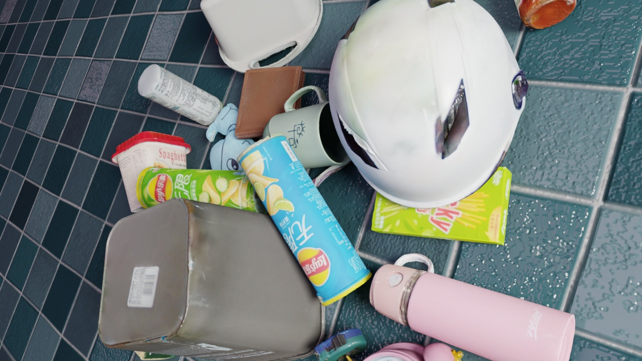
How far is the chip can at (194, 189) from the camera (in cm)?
70.5
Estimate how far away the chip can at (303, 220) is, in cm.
57.2
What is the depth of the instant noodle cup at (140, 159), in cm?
83.8
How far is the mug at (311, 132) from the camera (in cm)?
63.6
